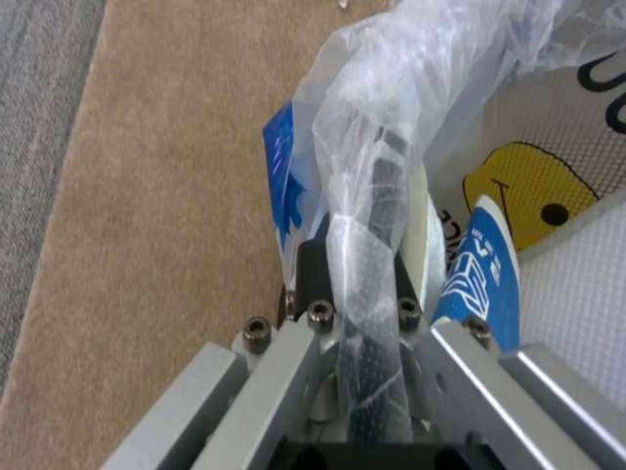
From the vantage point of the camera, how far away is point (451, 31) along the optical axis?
0.12m

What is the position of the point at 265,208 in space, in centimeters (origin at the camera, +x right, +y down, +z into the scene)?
(-6.2, -2.9, 42.2)

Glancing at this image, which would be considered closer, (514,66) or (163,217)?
(514,66)

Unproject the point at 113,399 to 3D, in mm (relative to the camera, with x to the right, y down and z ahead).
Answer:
(-210, 128, 332)

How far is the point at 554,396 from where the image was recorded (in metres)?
0.07

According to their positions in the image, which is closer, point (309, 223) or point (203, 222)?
point (309, 223)

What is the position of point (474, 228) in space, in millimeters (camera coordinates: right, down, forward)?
(75, -3, 147)

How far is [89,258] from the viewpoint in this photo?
1.213ft

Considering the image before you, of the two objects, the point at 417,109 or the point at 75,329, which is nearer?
the point at 417,109

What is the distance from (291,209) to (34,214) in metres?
0.40

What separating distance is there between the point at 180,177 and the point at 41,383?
223mm

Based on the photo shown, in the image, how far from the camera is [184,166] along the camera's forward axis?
423 mm

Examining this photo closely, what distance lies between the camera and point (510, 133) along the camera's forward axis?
0.597ft

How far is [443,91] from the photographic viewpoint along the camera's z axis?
118 mm

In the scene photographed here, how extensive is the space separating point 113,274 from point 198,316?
10.7 cm

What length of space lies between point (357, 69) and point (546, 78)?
3.99 inches

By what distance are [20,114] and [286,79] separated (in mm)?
358

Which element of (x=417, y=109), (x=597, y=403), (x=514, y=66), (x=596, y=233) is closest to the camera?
(x=597, y=403)

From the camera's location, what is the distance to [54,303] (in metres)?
0.35

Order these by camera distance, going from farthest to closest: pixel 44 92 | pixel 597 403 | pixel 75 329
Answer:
1. pixel 44 92
2. pixel 75 329
3. pixel 597 403

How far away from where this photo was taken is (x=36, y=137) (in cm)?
40.6

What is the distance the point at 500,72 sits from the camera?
145 mm

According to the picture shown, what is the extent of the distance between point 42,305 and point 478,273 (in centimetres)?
42.9
